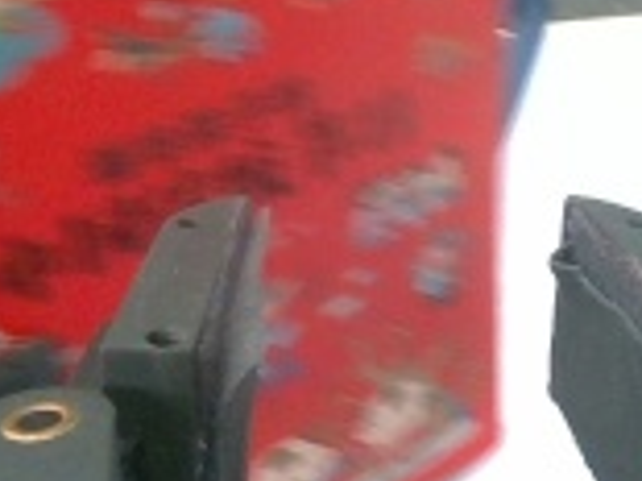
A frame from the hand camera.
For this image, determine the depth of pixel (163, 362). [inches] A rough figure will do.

3 in

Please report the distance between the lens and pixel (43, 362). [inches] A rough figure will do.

8 in

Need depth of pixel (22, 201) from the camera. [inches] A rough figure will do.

7 in

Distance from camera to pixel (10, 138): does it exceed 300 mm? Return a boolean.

false

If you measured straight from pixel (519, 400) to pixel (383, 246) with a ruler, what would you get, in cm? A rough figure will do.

13 cm

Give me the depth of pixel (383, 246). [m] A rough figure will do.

0.24 m

